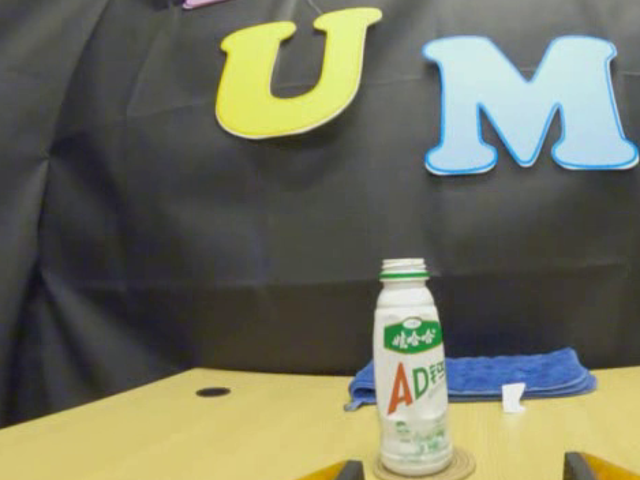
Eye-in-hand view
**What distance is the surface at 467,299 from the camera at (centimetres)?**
around 67.9 centimetres

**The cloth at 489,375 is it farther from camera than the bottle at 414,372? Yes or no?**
yes

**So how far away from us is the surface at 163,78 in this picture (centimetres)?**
around 93.7 centimetres

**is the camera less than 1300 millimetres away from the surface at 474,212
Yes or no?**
yes

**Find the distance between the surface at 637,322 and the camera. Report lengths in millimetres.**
around 577 millimetres

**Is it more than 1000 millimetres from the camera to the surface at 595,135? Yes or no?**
no

